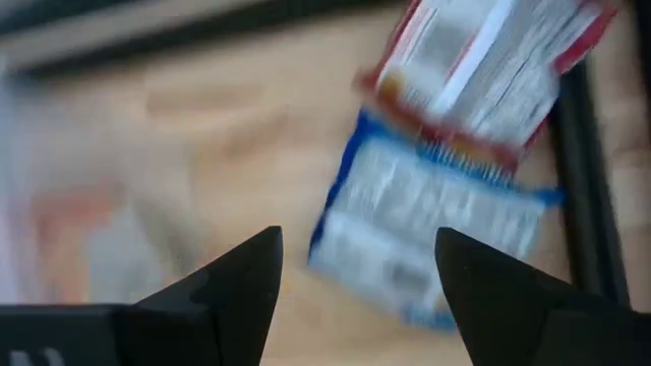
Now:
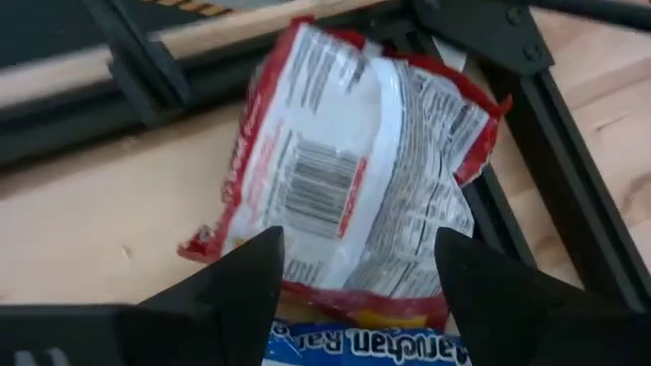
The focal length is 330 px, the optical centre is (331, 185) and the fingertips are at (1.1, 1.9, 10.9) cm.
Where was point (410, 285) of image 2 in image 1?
[491, 124]
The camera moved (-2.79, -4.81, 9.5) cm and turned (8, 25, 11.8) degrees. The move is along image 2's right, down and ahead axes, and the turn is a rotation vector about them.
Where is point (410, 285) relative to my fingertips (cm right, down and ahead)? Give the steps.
Match in image 1: (491, 124)
Lens distortion: small
Without the rotation = (491, 124) rotated by (-8, -25, -11.8) degrees = (326, 161)
Disparity in y = 161 − 285 = -124 px
Pixels from centre = 161 − 185 = -24 px
Depth = (focal length × move down − pixels from centre × move ahead) ÷ disparity = (330 × (-4.81) − (-24) × 9.5) ÷ (-124) = (-1587.3 − (-228)) ÷ (-124) = -1359.3 ÷ (-124) = 11.0 cm
Right of the camera = (x − centre x) × depth ÷ focal length = (410 − 331) × 11.0 ÷ 330 = 2.6 cm
Down from the camera = (y − centre y) × depth ÷ focal length = (285 − 185) × 11.0 ÷ 330 = 3.3 cm
Offset = (right, down, depth) − fingertips = (2.6, 3.3, 11.0) − (1.1, 1.9, 10.9) = (1.5, 1.4, 0.1) cm
Between the fingers? maybe
